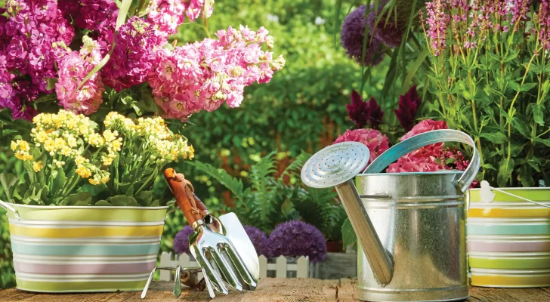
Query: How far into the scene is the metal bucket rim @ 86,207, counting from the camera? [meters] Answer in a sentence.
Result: In this image, the depth of the metal bucket rim @ 86,207 is roughly 1.763 m.
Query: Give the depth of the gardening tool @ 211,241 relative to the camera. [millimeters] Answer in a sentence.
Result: The z-distance from the camera to the gardening tool @ 211,241 is 1749 mm.
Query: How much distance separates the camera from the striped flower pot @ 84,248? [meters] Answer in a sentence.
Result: In this image, the depth of the striped flower pot @ 84,248 is roughly 1.768 m.
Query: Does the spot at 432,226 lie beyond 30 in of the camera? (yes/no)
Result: yes
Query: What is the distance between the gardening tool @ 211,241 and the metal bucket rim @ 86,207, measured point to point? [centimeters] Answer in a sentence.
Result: Going straight from the gardening tool @ 211,241 to the metal bucket rim @ 86,207 covers 21.7 cm.
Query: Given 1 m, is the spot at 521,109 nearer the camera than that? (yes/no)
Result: no
